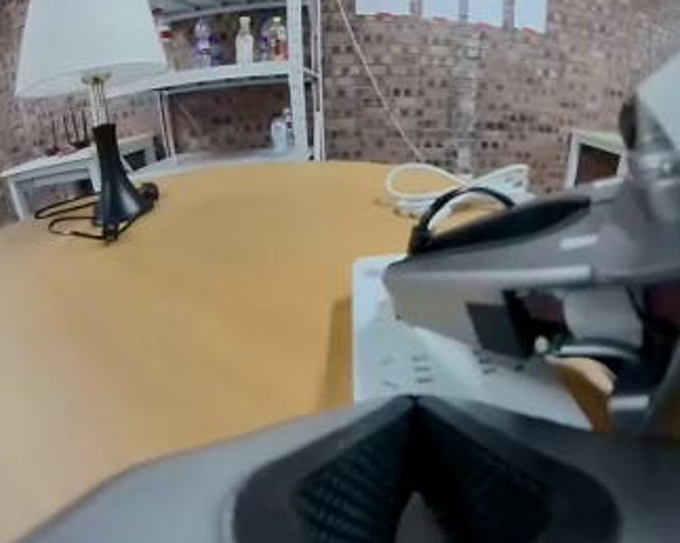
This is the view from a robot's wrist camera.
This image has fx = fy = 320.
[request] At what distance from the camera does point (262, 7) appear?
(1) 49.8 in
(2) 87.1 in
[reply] (1) 49.8 in
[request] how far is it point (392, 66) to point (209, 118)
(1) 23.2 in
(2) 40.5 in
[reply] (2) 40.5 in
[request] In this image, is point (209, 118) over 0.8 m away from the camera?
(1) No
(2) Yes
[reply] (2) Yes
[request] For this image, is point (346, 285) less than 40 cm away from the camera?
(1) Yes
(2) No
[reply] (1) Yes
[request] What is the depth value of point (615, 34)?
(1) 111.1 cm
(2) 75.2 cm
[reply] (1) 111.1 cm
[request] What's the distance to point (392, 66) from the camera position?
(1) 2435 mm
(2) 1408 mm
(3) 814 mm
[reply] (2) 1408 mm
